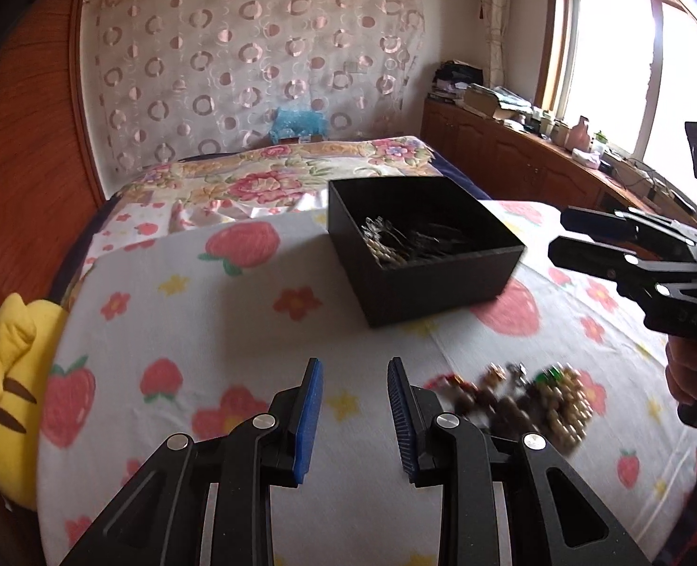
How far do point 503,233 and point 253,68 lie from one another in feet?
6.407

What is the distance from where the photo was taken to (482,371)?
0.179 meters

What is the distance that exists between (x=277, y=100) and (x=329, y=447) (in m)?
2.055

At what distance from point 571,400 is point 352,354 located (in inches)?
6.01

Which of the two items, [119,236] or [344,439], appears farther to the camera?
[119,236]

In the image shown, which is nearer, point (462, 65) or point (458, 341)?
point (458, 341)

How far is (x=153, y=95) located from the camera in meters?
1.260

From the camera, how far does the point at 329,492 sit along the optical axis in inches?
4.83

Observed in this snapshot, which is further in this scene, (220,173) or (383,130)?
(383,130)

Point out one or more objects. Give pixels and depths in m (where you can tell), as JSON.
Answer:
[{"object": "black open box", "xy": [431, 280], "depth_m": 0.182}, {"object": "bangle", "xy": [403, 244]}, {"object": "yellow plush toy", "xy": [7, 374]}, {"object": "cluttered wooden cabinet", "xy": [521, 152], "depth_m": 1.240}, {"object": "rumpled floral quilt", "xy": [286, 181], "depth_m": 1.016}]

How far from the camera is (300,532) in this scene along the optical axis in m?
0.105

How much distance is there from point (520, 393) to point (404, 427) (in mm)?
138

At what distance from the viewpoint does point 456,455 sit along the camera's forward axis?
0.060 metres

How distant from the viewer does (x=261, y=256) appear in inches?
10.07

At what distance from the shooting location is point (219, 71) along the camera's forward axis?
134.3 cm

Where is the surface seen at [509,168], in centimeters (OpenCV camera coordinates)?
(89.4, -65.5, 135.3)

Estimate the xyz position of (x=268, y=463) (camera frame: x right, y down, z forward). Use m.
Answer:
(-0.022, 0.048, 0.064)

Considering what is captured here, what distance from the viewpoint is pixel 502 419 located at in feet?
0.451
